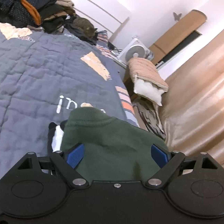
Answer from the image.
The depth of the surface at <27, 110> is 250 mm.
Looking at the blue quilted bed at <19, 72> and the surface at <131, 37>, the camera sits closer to the blue quilted bed at <19, 72>.
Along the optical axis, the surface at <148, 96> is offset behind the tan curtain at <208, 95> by 282 mm.
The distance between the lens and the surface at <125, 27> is 1337 mm.
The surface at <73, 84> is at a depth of 431 mm.
